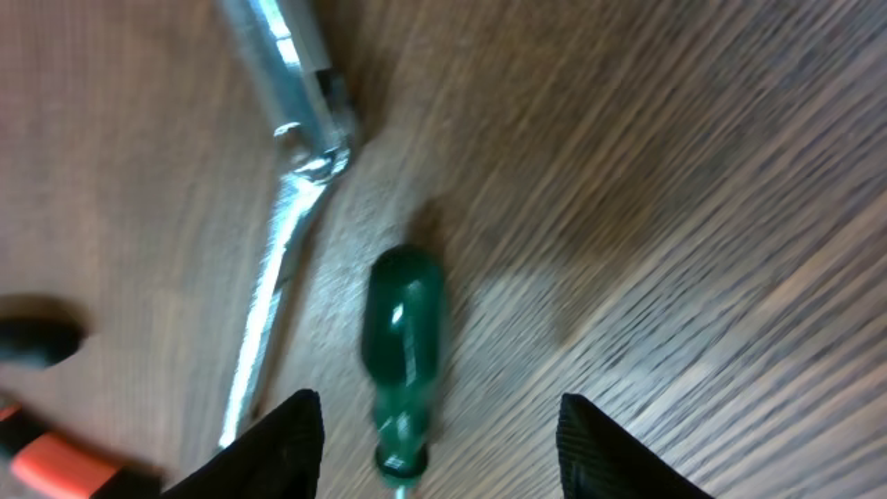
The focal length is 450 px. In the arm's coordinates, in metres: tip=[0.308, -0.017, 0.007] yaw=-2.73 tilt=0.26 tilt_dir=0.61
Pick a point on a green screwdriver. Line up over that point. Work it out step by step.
Green screwdriver: pixel (405, 313)
Where the gripper would land: (461, 347)
Gap right in the image ≈ -0.008 m
Gap up in the image ≈ 0.019 m
Image right, in the arm's axes = (cos(yaw), sin(yaw)) = (cos(-2.73), sin(-2.73)) = (-0.916, -0.400)
Image up, in the arm's axes = (-sin(yaw), cos(yaw)) = (0.400, -0.916)
Move = gap right * image right + gap up * image up = -0.008 * (-0.916, -0.400) + 0.019 * (0.400, -0.916) = (0.015, -0.014) m
New position = tip + move = (0.308, -0.017) + (0.015, -0.014) = (0.323, -0.031) m
Distance to move = sqrt(0.015^2 + (-0.014)^2) = 0.021 m
Lined up before the move (within 0.02 m)? 0.021 >= 0.02, so no
